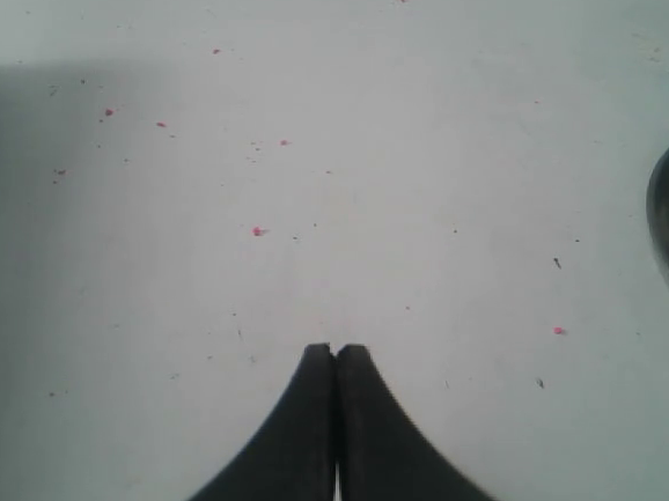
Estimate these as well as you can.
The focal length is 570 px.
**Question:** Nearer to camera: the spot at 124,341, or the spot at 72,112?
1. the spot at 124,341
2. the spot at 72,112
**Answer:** 1. the spot at 124,341

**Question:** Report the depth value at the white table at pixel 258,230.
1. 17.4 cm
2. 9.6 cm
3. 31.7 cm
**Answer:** 3. 31.7 cm

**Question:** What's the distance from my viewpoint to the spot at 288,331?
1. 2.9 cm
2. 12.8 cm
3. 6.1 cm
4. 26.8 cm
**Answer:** 4. 26.8 cm

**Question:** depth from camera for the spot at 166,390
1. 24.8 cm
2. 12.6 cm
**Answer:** 1. 24.8 cm

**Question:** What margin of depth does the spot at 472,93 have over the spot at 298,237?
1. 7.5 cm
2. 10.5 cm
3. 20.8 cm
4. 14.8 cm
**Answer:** 2. 10.5 cm

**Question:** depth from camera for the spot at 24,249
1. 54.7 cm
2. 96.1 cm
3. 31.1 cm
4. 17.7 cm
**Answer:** 3. 31.1 cm

